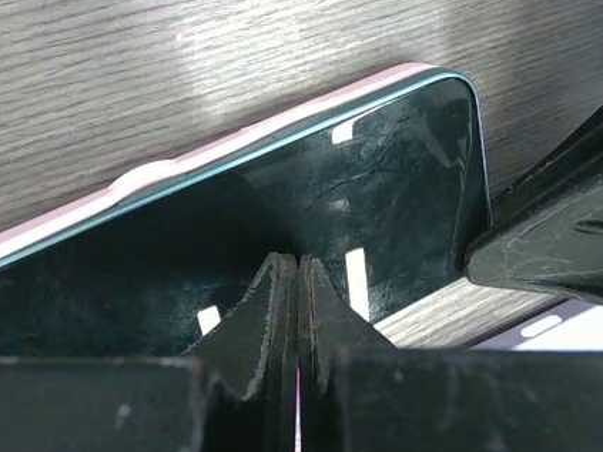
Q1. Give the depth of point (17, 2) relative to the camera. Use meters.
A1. 0.12 m

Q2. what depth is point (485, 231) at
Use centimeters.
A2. 18 cm

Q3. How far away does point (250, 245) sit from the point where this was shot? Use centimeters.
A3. 15 cm

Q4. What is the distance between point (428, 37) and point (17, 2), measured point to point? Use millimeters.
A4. 110 mm

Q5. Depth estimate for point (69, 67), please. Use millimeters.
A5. 129 mm

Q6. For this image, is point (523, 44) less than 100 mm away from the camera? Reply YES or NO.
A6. NO

